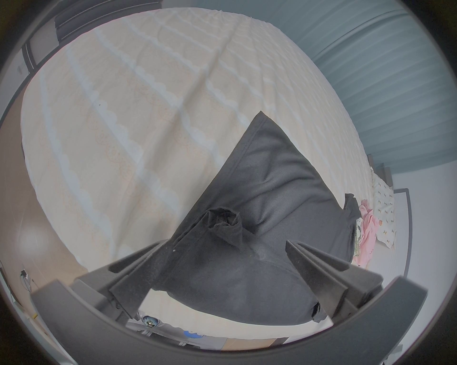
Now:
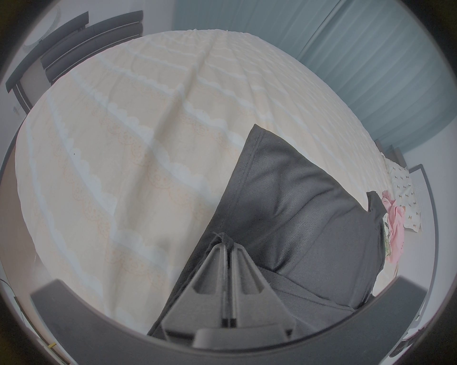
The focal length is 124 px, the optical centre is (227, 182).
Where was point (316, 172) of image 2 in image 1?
[302, 160]
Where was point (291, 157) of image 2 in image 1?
[283, 143]
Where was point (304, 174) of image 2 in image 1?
[292, 159]
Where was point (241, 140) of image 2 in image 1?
[247, 121]
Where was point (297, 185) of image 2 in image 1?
[284, 165]
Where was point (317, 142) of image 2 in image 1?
[309, 138]
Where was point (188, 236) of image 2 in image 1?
[198, 184]
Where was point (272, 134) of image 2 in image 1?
[273, 122]
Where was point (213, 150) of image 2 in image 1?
[224, 124]
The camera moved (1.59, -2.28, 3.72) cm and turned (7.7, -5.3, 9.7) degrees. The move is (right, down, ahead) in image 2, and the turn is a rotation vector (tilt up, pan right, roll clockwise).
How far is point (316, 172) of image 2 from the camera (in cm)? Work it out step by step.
Match in image 1: (302, 160)
Lens distortion: too large to triangulate
Depth ~ 16.8 cm
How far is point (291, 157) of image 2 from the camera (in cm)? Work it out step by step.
Match in image 1: (283, 143)
Lens distortion: too large to triangulate
Depth ~ 15.6 cm
